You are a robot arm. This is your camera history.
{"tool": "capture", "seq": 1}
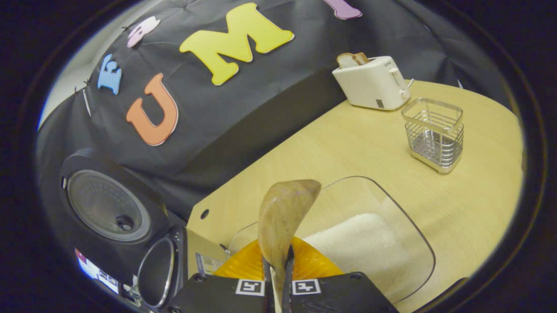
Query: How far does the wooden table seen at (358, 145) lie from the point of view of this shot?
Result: 39.5 centimetres.
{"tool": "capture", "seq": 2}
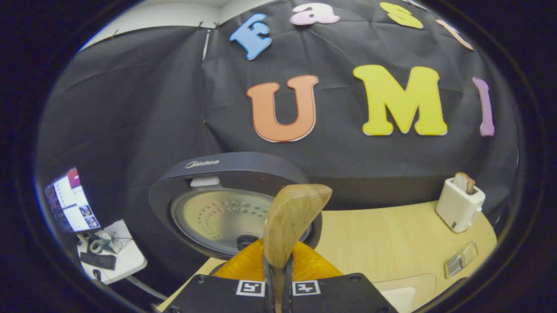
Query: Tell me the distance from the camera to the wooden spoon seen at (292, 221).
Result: 9.2 centimetres.
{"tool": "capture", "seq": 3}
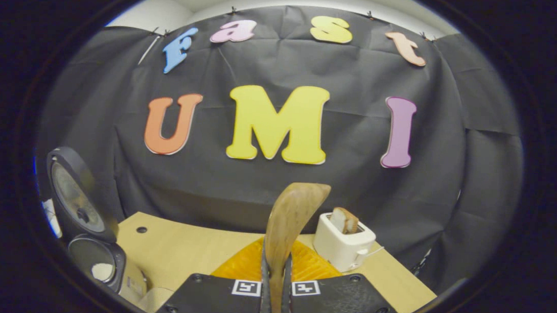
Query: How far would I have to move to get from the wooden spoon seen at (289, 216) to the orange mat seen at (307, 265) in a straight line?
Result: 4.1 centimetres.
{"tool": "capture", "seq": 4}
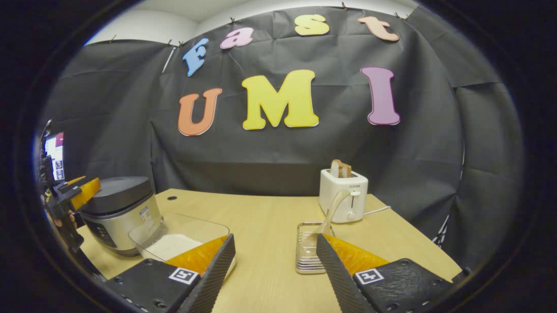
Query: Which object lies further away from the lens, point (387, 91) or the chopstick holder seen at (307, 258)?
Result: Point (387, 91).
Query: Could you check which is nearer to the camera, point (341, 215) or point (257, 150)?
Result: Point (341, 215).
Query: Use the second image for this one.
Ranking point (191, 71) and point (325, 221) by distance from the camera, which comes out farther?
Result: Point (191, 71).
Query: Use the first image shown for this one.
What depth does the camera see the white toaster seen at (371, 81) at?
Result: 37.3 centimetres.
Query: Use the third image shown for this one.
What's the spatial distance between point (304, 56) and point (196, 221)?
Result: 91.3 centimetres.
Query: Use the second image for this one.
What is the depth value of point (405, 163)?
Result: 51.5 centimetres.
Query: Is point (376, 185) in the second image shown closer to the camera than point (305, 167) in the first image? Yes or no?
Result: No.
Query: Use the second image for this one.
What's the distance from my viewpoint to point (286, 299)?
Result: 5.2 centimetres.
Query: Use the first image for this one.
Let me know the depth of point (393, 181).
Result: 25.2 centimetres.
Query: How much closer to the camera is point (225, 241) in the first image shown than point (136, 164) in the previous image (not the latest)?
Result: 23.7 centimetres.
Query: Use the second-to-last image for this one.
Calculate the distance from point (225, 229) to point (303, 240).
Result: 33.3 centimetres.
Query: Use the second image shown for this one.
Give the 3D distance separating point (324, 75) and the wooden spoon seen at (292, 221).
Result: 68.3 centimetres.
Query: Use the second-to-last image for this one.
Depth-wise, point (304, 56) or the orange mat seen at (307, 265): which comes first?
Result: The orange mat seen at (307, 265).
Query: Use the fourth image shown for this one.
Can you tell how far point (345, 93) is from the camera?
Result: 62.8 centimetres.
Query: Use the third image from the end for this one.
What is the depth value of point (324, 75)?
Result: 59.6 centimetres.
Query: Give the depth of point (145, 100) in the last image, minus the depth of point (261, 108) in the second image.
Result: 11.2 centimetres.
